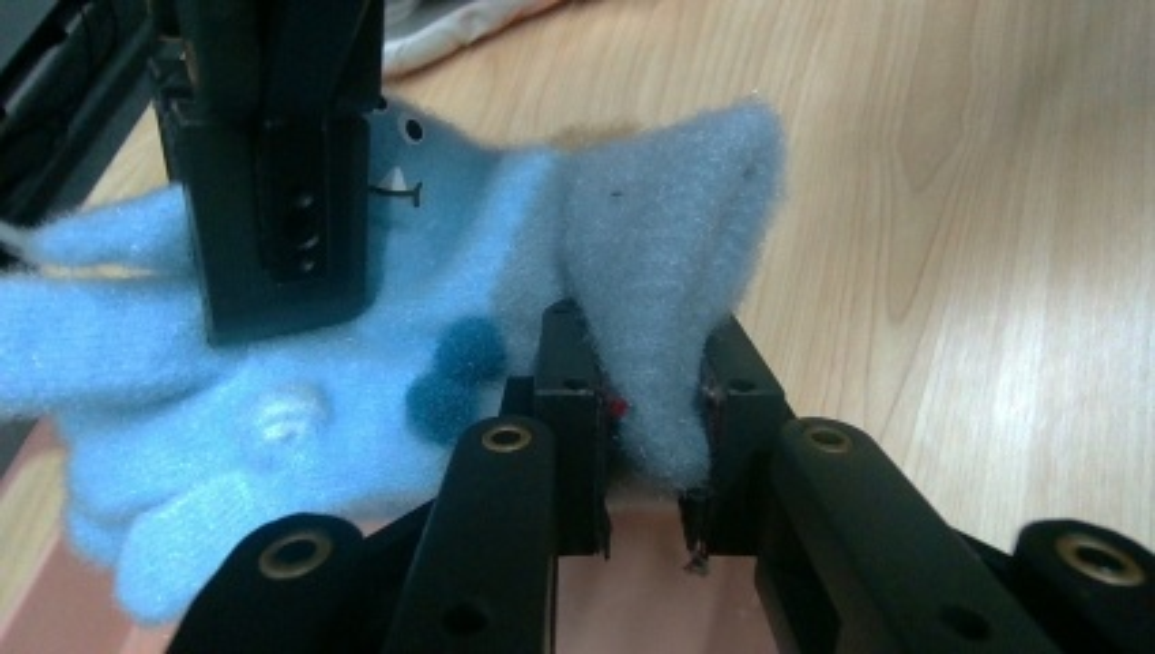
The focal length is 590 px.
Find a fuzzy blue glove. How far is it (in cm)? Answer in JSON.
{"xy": [243, 434], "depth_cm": 8.8}
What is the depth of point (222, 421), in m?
0.09
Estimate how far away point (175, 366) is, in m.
0.09
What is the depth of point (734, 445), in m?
0.08
